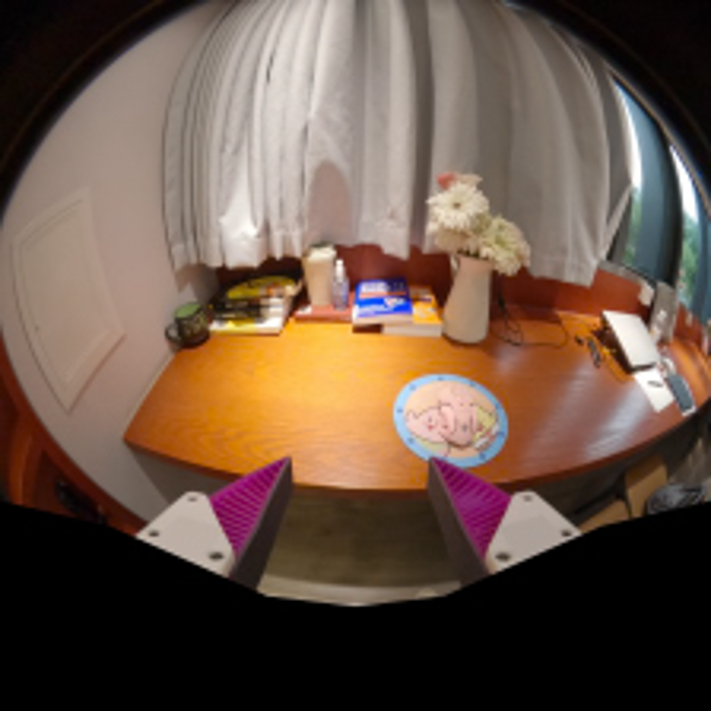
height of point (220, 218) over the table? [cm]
31.2

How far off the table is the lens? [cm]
39.5

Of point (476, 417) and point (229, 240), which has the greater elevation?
point (229, 240)

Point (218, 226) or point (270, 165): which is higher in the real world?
point (270, 165)

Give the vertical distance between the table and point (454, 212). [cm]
31.4

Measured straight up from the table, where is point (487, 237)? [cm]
27.4

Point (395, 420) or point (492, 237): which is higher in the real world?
point (492, 237)

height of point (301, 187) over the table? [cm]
35.1

